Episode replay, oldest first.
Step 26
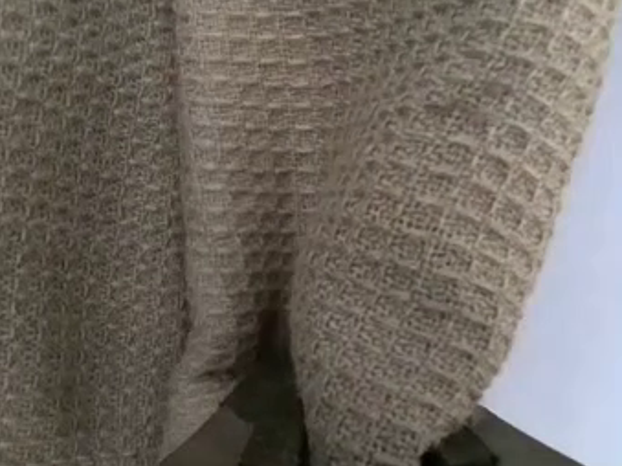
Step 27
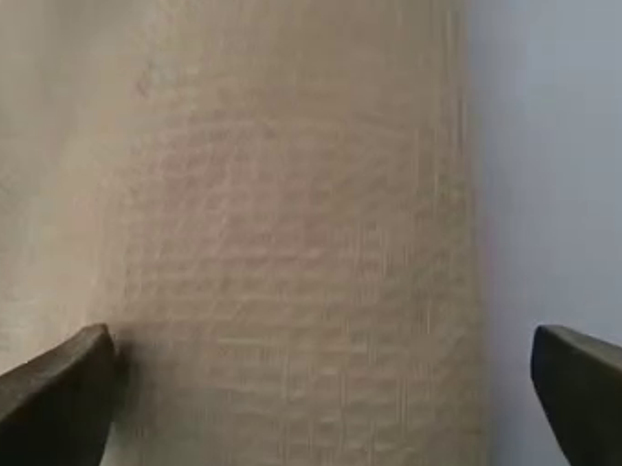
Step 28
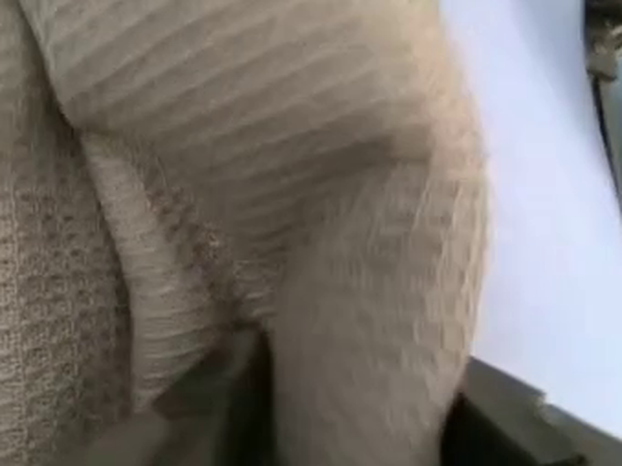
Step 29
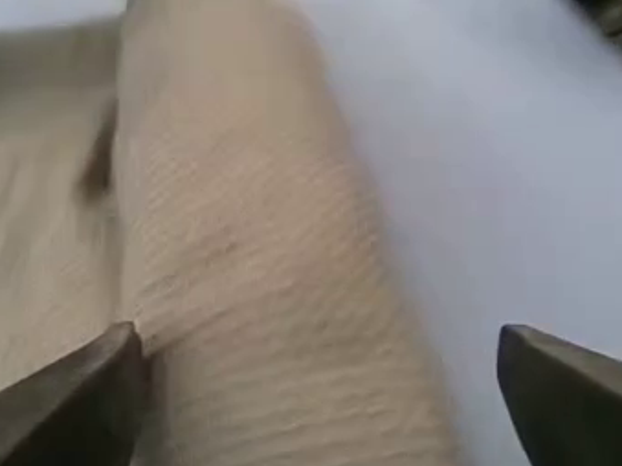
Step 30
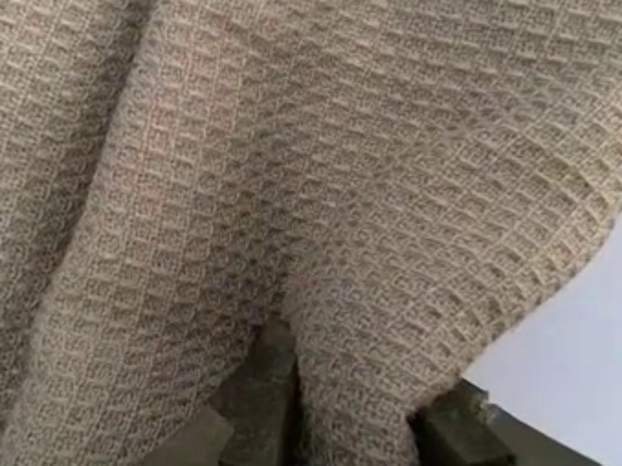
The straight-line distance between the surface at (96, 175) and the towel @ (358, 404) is 6 centimeters.
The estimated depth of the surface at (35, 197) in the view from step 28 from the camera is 9 centimeters.
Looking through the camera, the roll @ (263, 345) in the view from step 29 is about 11 centimeters away.
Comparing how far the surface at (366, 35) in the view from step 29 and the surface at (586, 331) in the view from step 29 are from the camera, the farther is the surface at (366, 35) in the view from step 29.
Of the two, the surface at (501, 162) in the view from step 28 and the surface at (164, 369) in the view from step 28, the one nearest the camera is the surface at (164, 369) in the view from step 28.
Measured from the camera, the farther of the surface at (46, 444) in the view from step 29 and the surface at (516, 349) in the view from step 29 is the surface at (516, 349) in the view from step 29.
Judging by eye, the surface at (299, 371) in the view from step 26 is 8 centimeters from the camera.
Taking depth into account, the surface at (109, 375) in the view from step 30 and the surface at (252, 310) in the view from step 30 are 3 centimeters apart.
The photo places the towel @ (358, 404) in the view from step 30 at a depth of 8 centimeters.
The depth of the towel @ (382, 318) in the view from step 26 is 8 centimeters.
